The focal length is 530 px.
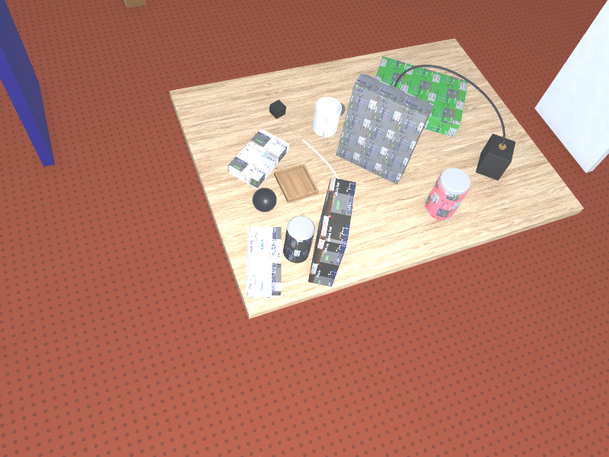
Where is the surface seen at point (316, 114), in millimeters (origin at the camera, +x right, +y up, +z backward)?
(33, 322, -1486)

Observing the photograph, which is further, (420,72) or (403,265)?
(420,72)

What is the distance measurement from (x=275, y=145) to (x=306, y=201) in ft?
0.60

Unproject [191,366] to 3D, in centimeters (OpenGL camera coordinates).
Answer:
(-44.1, -53.9, -205.3)

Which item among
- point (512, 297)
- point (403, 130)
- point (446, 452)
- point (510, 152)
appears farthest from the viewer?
point (512, 297)

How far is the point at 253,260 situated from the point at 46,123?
1.85 m

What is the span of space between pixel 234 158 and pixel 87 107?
162.2 cm

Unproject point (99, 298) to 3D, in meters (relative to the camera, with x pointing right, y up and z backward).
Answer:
(-0.841, -0.289, -2.154)

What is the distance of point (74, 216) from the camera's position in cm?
234.0

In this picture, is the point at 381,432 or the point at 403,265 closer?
the point at 403,265

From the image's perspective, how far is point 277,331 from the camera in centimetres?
216.7

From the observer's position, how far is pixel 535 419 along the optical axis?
82.58 inches

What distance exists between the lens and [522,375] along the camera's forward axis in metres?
2.19

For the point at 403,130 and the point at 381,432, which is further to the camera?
the point at 381,432

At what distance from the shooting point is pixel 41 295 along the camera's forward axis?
83.99 inches

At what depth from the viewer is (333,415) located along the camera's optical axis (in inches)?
79.39

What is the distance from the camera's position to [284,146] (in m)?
1.45

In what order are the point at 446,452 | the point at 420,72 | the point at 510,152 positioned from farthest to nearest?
the point at 446,452 → the point at 420,72 → the point at 510,152

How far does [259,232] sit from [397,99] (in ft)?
1.53

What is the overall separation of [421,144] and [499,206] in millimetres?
289

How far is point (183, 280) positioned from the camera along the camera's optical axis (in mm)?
2239

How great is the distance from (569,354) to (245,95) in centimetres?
175.7

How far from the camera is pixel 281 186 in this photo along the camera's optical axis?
1408mm
